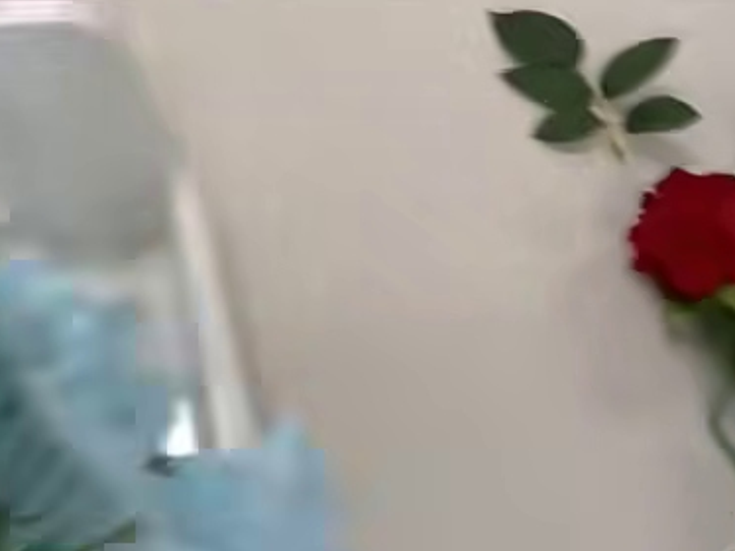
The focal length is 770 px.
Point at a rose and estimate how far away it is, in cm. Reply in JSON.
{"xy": [688, 239], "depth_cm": 37.1}
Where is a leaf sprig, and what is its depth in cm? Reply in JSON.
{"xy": [547, 60], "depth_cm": 50.0}
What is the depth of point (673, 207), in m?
0.377
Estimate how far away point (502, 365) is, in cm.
36.4
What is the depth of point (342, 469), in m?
0.319
